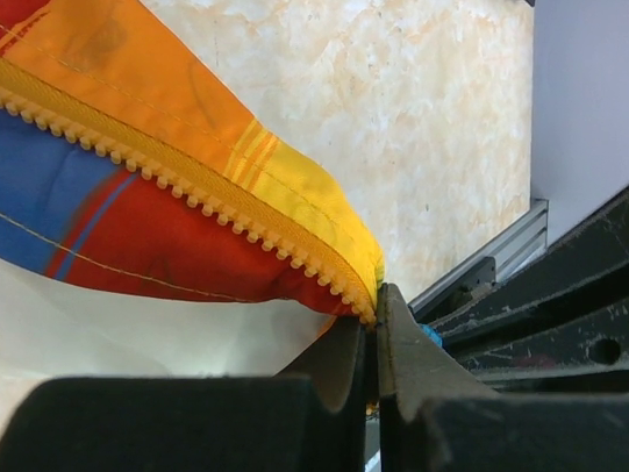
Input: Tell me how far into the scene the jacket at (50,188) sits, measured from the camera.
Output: ~135 mm
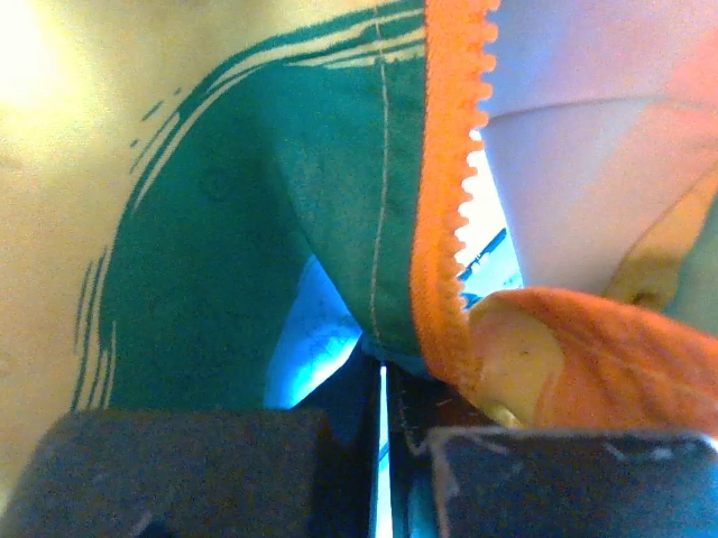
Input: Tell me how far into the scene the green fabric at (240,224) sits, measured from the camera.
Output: ~92 mm
